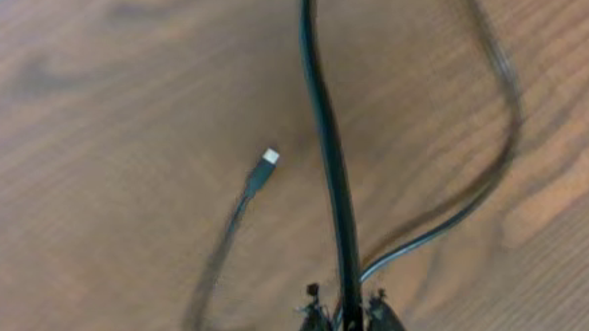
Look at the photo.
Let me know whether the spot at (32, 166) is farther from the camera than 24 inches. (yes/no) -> no
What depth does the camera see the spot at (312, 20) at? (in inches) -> 11.3 inches
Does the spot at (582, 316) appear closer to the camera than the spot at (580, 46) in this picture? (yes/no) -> yes
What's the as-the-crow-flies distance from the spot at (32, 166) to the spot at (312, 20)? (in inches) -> 7.9 inches
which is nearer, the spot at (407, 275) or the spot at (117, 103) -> the spot at (407, 275)
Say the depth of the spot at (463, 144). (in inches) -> 9.8 inches
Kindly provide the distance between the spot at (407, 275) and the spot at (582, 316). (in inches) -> 3.8 inches
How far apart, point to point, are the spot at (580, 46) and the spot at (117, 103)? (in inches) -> 11.6 inches
